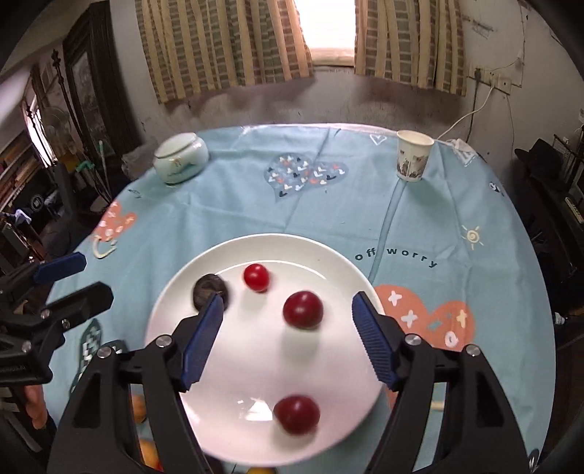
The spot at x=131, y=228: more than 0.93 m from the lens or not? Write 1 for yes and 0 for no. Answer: 0
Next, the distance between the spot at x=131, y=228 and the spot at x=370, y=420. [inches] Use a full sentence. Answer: The spot at x=131, y=228 and the spot at x=370, y=420 are 19.9 in apart.
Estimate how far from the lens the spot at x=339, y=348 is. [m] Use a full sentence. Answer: The distance between the lens and the spot at x=339, y=348 is 0.202 m.
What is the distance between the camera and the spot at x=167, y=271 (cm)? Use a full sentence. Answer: The distance from the camera to the spot at x=167, y=271 is 30.0 cm.
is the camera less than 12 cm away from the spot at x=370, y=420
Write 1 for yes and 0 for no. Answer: 0
